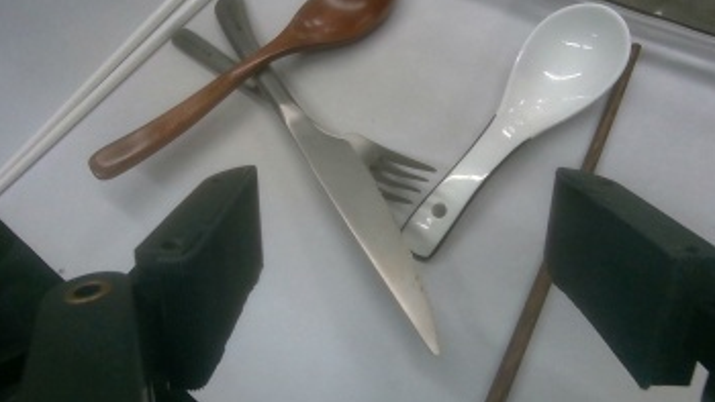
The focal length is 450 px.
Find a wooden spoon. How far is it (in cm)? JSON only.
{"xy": [346, 9], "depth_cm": 23.0}
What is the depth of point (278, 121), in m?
0.227
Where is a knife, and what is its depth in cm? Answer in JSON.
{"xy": [344, 176], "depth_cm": 18.7}
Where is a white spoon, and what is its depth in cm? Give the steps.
Location: (573, 58)
Opposite edges: (407, 222), (616, 13)
Apparent size = √((616 − 407)² + (222 − 13)²) = 296 px
True size ≈ 12.8 cm
Distance from the camera = focal length × true size ÷ apparent size = 450 × 12.8 ÷ 296 = 19.5 cm
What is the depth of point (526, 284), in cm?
17.2
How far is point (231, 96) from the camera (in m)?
0.240
